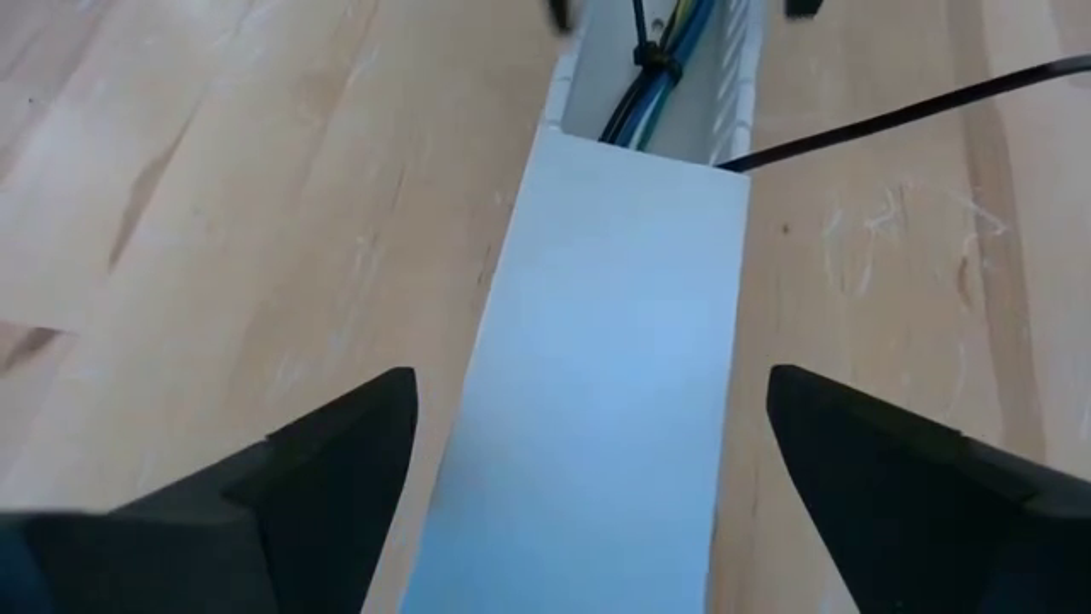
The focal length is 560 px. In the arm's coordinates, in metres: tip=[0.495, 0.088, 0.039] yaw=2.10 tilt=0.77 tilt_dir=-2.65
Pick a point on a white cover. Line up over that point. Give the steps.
White cover: pixel (595, 341)
Where the gripper would land: (599, 401)
Gap right in the picture ≈ -0.002 m
Gap up in the picture ≈ 0.009 m
Picture right, in the arm's axes = (cos(yaw), sin(yaw)) = (cos(2.10), sin(2.10)) = (-0.505, 0.863)
Picture up, in the arm's axes = (-sin(yaw), cos(yaw)) = (-0.863, -0.505)
Move = gap right * picture right + gap up * picture up = -0.002 * (-0.505, 0.863) + 0.009 * (-0.863, -0.505) = (-0.007, -0.006) m
New position = tip + move = (0.495, 0.088) + (-0.007, -0.006) = (0.488, 0.082) m
Distance to move = sqrt((-0.007)^2 + (-0.006)^2) = 0.009 m
Lined up before moving (within 0.02 m)? 0.009 < 0.02, so yes
